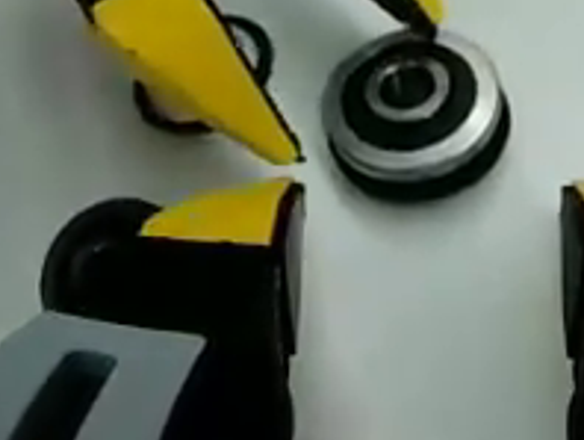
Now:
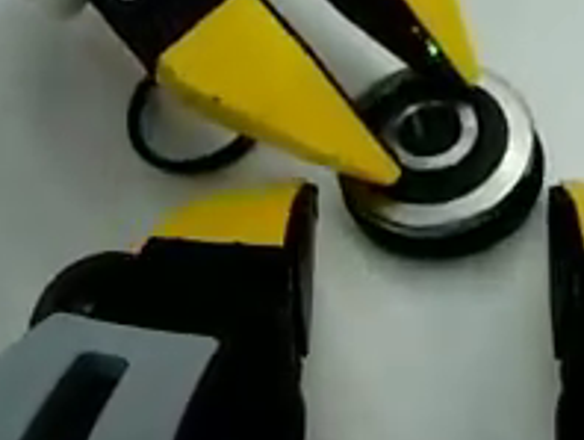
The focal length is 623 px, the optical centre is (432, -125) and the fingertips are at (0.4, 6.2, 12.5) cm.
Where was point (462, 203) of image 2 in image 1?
[432, 150]
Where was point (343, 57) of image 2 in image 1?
[327, 13]
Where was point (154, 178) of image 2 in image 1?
[157, 143]
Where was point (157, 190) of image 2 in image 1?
[158, 157]
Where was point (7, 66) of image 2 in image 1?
[18, 47]
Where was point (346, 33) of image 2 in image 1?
out of view
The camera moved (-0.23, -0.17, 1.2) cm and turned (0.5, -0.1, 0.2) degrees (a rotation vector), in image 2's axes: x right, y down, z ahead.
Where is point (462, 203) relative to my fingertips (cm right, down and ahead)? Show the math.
In image 1: (432, 150)
Lens distortion: too large to triangulate
Estimated depth ≈ 10.7 cm
Right of the camera ≈ 0.6 cm
Down from the camera ≈ 6.2 cm
From the fingertips = (right, down, depth) − fingertips = (0.6, 6.2, 10.7) − (0.4, 6.2, 12.5) = (0.2, 0.0, -1.8) cm
Would the fingertips close on that exact spot? yes
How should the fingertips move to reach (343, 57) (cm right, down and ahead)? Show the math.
In image 1: (327, 13)
Lens distortion: too large to triangulate
Estimated depth ≈ 16.3 cm
Right of the camera ≈ -2.4 cm
Down from the camera ≈ 4.9 cm
From the fingertips = (right, down, depth) − fingertips = (-2.4, 4.9, 16.3) − (0.4, 6.2, 12.5) = (-2.8, -1.3, 3.8) cm
Would the fingertips close on that exact spot? no
